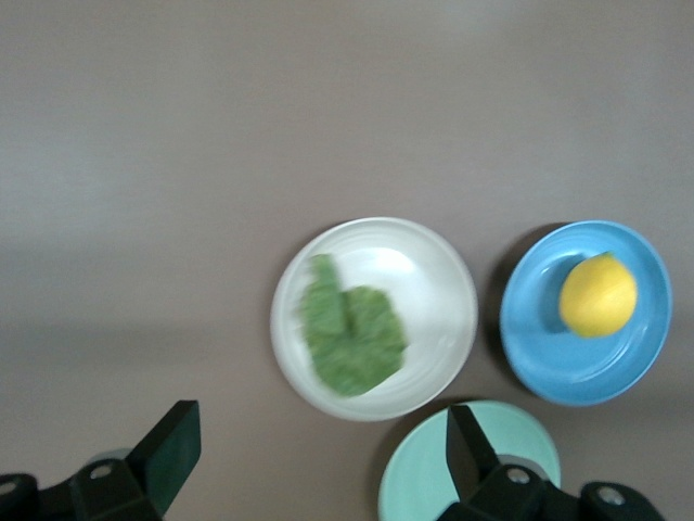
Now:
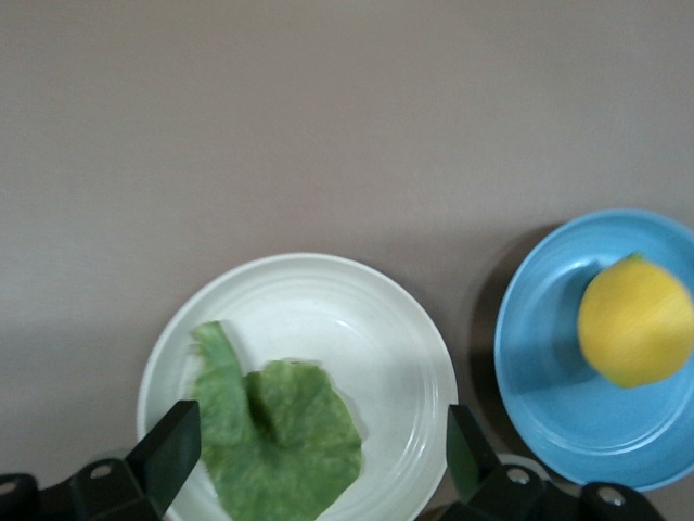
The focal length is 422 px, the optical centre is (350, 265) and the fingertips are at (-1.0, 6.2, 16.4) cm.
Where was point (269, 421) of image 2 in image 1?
[352, 323]
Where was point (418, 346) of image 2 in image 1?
[452, 291]
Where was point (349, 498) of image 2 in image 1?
[394, 380]
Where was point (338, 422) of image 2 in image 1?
[394, 332]
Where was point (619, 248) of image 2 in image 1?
[599, 246]
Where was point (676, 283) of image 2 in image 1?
[629, 275]
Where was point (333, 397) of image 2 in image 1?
[393, 316]
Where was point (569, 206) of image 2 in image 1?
[572, 212]
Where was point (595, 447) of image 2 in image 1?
[559, 376]
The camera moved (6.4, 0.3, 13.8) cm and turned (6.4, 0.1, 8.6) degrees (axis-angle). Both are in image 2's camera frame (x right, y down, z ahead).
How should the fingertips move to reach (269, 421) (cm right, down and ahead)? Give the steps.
In image 1: (352, 323)
Lens distortion: small
With the camera's turn undone = (352, 323) rotated by (-6.4, -0.1, -8.6) degrees = (364, 371)
Shift in x = 364 - 269 = 95 px
Pixels from centre = 364 - 350 = 14 px
Depth = (focal length · move right - pixels from centre · move ahead) / shift = (422 · 6.4 - 14 · 13.8) / 95 = (2700.8 - 193.2) / 95 = 2507.6 / 95 = 26.4 cm
Right of the camera = (x - centre x) · depth / focal length = (269 - 350) · 26.4 / 422 = -5.1 cm
Down from the camera = (y - centre y) · depth / focal length = (421 - 265) · 26.4 / 422 = 9.8 cm
From the fingertips = (right, down, depth) - fingertips = (-5.1, 9.8, 26.4) - (-1.0, 6.2, 16.4) = (-4.1, 3.6, 10.0) cm
Would closing now pinch that exact spot? no
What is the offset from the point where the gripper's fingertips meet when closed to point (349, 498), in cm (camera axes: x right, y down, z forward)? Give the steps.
In image 1: (394, 380)
Lens distortion: small
With the camera's turn undone = (394, 380) rotated by (-6.4, -0.1, -8.6) degrees = (416, 424)
Shift in y = 424 - 498 = -74 px
Pixels from centre = 424 - 265 = 159 px
Depth = (focal length · move down - pixels from centre · move ahead) / shift = (422 · 0.3 - 159 · 13.8) / (-74) = (126.6 - 2194.2) / (-74) = -2067.6 / (-74) = 27.9 cm
Right of the camera ≈ 0.0 cm
Down from the camera ≈ 15.6 cm
From the fingertips = (right, down, depth) - fingertips = (0.0, 15.6, 27.9) - (-1.0, 6.2, 16.4) = (1.0, 9.4, 11.5) cm
Would closing now pinch that exact spot? no
